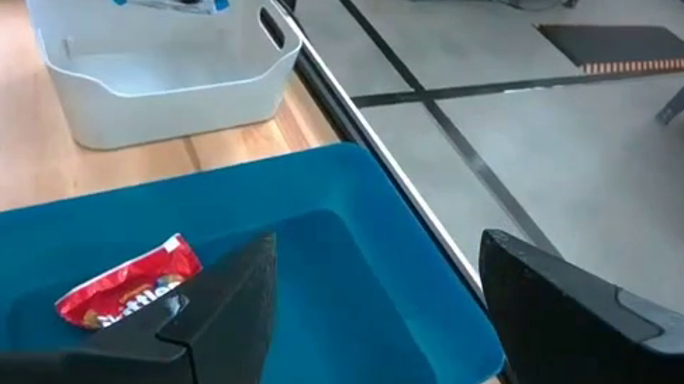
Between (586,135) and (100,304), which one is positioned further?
(586,135)

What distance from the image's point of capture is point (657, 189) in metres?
1.991

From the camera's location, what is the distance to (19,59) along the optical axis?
1.332 feet

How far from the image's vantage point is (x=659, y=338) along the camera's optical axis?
6.1 centimetres

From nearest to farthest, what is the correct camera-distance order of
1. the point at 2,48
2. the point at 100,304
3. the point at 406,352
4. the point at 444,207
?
the point at 100,304, the point at 406,352, the point at 2,48, the point at 444,207

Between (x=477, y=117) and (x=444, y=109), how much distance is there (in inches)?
6.30

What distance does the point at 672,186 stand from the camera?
2035mm

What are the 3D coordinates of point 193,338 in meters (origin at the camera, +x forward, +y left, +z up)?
(0.059, 0.019, -0.019)

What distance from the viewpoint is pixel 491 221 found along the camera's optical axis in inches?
63.54

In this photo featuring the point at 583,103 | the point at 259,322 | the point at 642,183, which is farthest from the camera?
the point at 583,103

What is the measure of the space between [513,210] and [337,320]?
149.5 centimetres

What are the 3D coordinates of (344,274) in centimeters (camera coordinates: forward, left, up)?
(34.7, -0.2, -6.2)

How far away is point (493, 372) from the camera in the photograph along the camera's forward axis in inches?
9.99

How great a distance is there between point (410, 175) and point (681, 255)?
1.120m

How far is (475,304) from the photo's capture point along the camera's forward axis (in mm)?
281

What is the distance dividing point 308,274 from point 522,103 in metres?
2.100

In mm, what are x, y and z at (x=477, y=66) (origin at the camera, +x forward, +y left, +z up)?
(2293, -689, 636)

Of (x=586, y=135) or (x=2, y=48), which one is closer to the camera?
(x=2, y=48)

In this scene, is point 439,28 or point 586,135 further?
point 439,28

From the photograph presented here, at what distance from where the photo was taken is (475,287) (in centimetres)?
35.3

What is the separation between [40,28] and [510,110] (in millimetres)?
2054

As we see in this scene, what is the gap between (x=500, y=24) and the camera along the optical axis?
2.706 meters

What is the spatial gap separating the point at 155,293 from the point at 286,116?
22.0 centimetres
